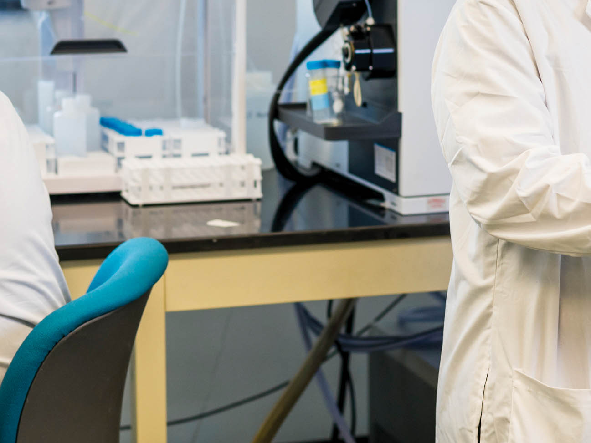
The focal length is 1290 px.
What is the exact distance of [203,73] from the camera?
255 centimetres

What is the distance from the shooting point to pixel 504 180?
1.53 metres

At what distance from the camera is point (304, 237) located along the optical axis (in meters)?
2.20

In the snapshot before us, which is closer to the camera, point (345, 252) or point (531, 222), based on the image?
point (531, 222)

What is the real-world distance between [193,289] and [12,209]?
61 cm

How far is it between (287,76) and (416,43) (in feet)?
1.17

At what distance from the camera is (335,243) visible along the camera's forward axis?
2.22m

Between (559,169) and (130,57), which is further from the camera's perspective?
(130,57)

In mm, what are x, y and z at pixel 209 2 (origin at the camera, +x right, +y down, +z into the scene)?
(-169, -431, 2503)

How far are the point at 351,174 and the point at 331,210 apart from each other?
17cm

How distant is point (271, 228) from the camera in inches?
87.1

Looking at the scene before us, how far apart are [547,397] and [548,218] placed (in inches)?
9.8

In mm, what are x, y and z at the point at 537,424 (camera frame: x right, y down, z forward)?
(295, 247, 1625)

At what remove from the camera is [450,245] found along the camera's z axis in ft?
7.32

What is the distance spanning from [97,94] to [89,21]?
0.56 feet

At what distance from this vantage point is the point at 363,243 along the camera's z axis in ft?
7.32

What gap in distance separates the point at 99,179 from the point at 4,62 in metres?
0.30

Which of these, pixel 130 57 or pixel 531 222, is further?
pixel 130 57

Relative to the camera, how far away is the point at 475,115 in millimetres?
1583

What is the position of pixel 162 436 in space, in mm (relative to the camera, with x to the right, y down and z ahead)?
(-221, 355, 2153)

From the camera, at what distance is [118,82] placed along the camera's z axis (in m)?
2.55
